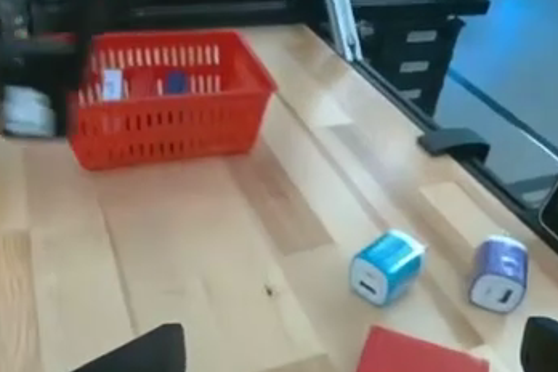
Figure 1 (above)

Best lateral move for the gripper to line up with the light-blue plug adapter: right.
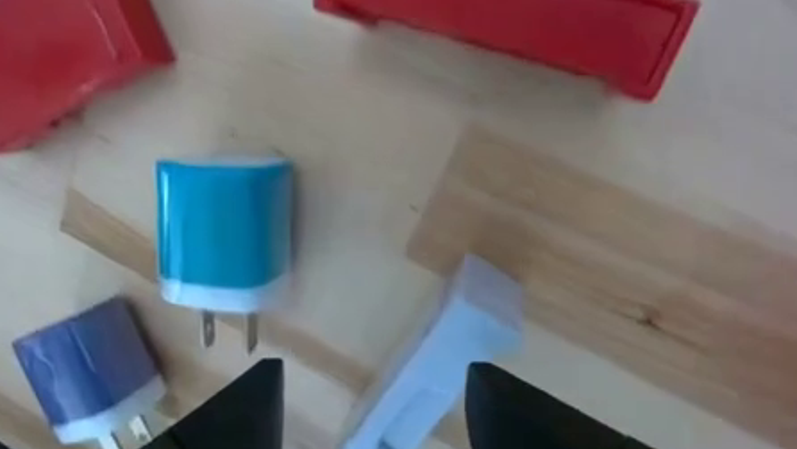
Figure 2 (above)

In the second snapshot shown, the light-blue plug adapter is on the left.
